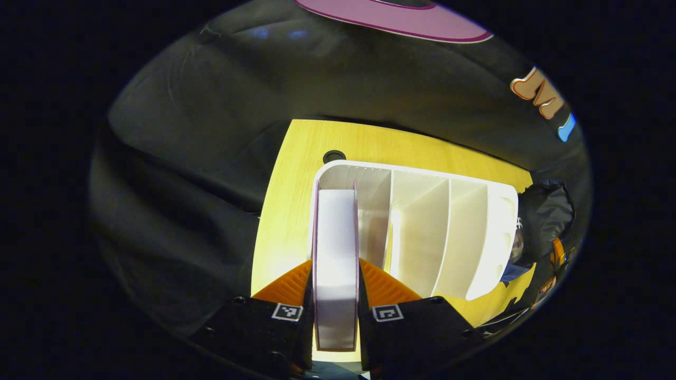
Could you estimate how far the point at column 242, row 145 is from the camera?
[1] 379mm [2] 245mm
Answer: 1
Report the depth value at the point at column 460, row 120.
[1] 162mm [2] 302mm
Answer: 2
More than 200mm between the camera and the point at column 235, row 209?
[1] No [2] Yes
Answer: 2
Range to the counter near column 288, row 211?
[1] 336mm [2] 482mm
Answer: 1
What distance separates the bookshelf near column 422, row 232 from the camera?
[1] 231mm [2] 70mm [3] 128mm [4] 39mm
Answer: 1
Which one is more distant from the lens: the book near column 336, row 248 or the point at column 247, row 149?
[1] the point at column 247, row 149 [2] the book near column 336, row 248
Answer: 1
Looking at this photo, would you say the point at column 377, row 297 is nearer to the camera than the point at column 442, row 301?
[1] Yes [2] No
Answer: 2
